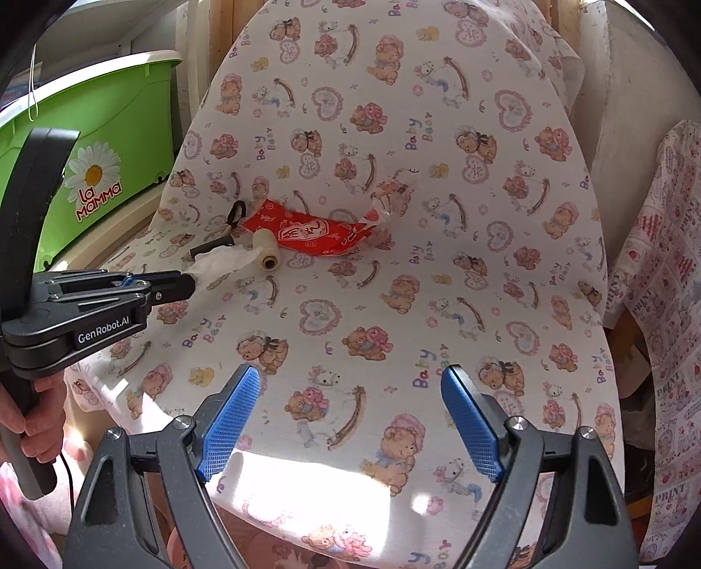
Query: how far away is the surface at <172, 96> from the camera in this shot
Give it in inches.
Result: 13.2
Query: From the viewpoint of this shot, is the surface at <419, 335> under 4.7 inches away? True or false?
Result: false
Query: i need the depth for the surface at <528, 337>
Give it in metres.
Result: 0.186
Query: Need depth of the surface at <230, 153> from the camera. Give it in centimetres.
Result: 25.1
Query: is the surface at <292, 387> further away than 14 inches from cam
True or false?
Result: false
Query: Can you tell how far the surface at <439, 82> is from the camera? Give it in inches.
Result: 6.3
